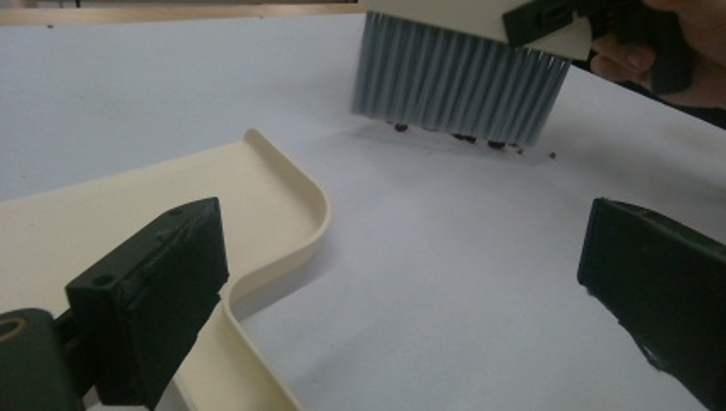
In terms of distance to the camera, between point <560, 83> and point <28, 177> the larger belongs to point <560, 83>.
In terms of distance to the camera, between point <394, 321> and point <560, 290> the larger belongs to point <560, 290>.
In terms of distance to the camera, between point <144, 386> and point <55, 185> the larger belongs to point <55, 185>.
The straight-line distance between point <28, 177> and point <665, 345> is 10.1 in.
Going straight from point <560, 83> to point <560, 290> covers 6.0 in.
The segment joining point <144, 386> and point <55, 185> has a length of 6.9 in.
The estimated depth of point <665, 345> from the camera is 2.8 in.
